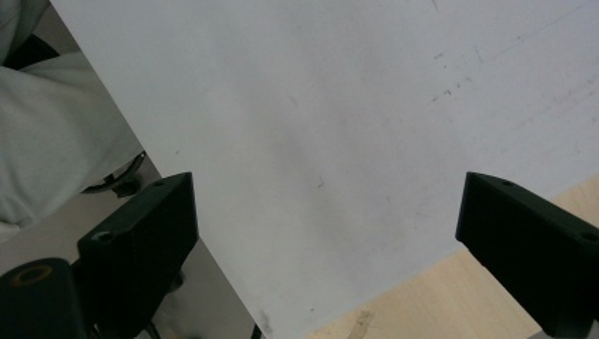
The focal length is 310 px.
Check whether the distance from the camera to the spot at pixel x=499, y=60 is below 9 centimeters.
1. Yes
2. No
2
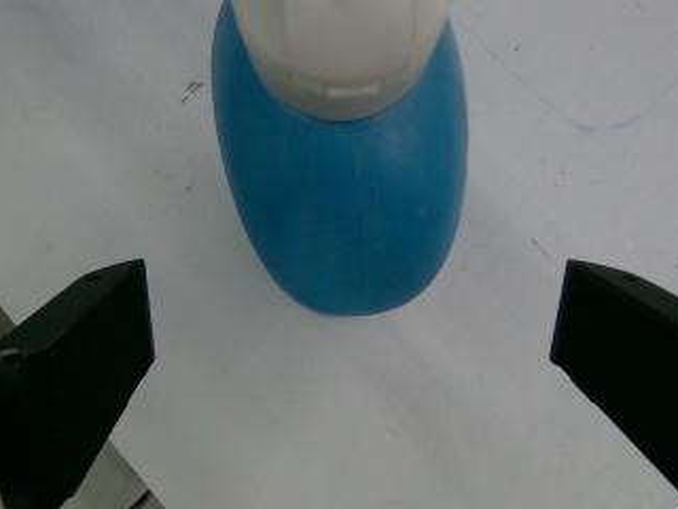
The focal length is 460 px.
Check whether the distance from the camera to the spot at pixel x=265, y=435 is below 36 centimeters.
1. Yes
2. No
1
